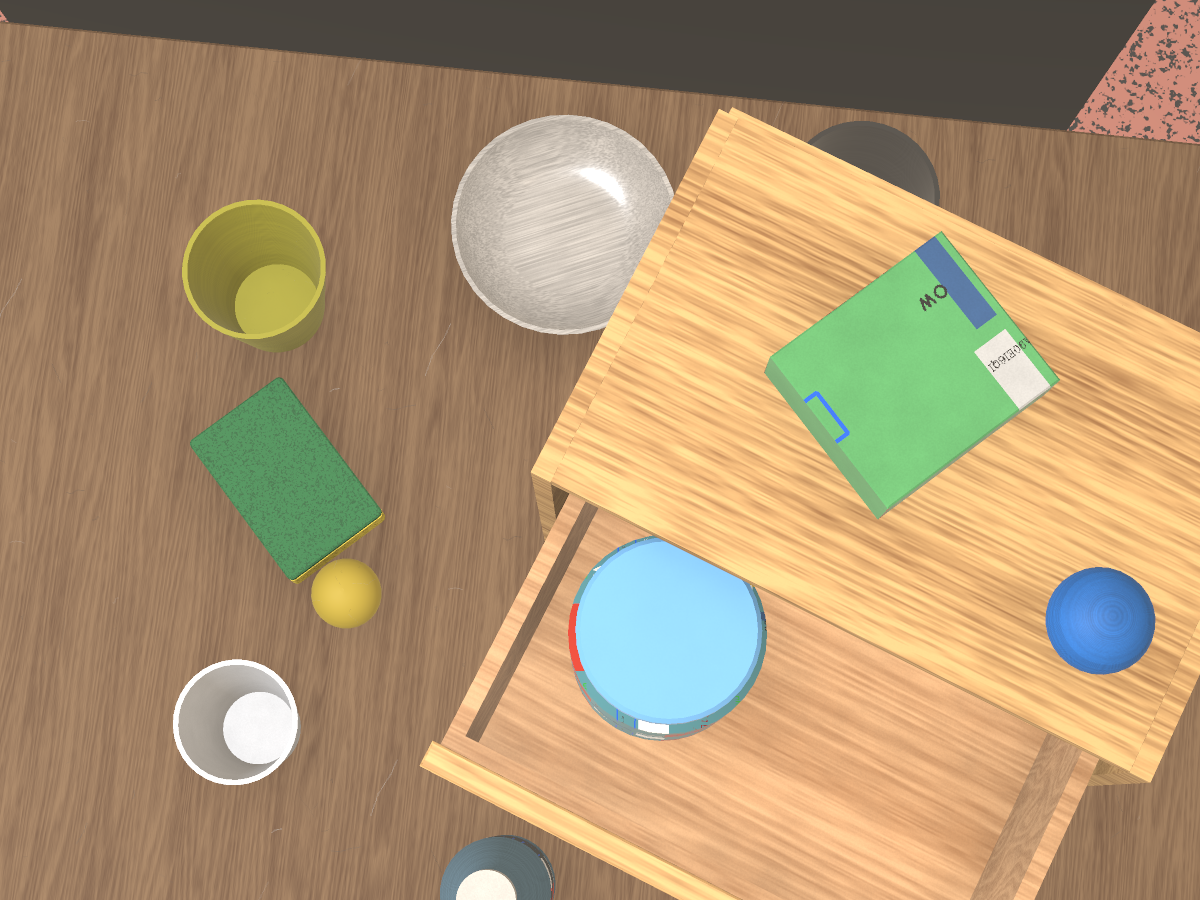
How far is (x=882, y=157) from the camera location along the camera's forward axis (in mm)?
1284

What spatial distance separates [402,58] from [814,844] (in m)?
1.210

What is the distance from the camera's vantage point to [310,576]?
1307 mm

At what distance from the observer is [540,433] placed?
132.3 centimetres

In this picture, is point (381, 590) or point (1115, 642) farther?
point (381, 590)

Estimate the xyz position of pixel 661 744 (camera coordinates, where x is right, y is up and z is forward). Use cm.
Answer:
(3.0, -14.2, 101.0)

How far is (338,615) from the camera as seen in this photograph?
126.6 centimetres

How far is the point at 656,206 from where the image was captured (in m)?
1.330

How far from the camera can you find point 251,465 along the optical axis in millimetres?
1291

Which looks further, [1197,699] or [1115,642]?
[1197,699]

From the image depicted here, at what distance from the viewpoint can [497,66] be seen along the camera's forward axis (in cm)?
202.3

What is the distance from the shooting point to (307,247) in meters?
1.281

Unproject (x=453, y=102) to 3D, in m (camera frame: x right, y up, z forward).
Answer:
(-0.095, 0.225, 1.360)

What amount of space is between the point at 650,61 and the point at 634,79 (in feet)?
0.181

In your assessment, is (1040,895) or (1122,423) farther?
(1040,895)

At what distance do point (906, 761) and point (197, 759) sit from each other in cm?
43.2

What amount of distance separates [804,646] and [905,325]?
0.207 metres
